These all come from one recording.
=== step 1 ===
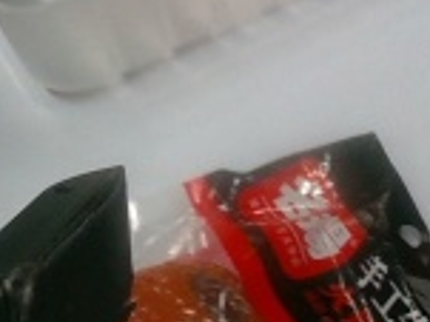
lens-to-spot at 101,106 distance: 27 cm
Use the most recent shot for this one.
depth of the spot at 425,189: 22 cm
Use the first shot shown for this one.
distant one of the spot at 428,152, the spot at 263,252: the spot at 428,152
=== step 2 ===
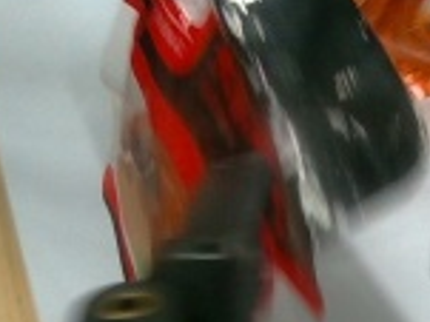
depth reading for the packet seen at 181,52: 15 cm
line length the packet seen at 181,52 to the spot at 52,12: 37 cm
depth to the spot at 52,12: 49 cm
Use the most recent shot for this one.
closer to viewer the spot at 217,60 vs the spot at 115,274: the spot at 217,60
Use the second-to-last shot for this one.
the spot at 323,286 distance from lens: 18 cm
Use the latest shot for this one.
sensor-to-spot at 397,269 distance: 30 cm
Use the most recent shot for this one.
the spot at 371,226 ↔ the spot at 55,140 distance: 19 cm
